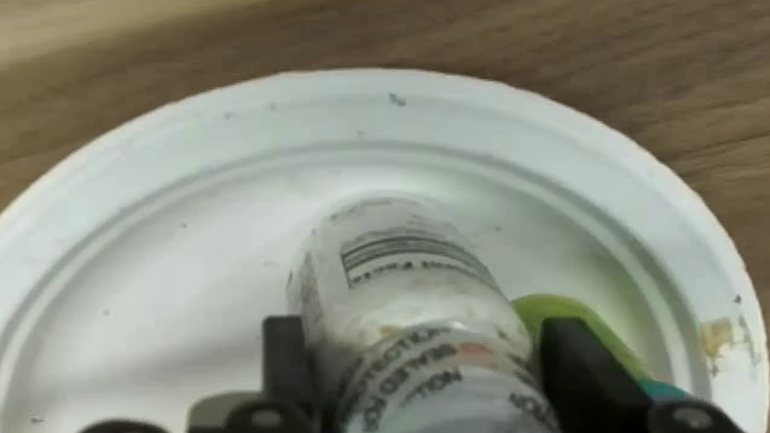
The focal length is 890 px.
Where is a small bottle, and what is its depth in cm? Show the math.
Position in the image: (420, 344)
Opposite edges: (335, 408), (532, 347)
Apparent size = √((532 - 335)² + (408 - 347)²) = 206 px
True size ≈ 3.6 cm
Depth = focal length · true size / apparent size = 890 · 3.6 / 206 = 15.6 cm
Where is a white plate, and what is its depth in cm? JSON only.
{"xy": [113, 292], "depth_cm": 22.1}
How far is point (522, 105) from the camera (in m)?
0.184
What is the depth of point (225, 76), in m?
0.203
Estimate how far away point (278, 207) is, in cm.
21.3
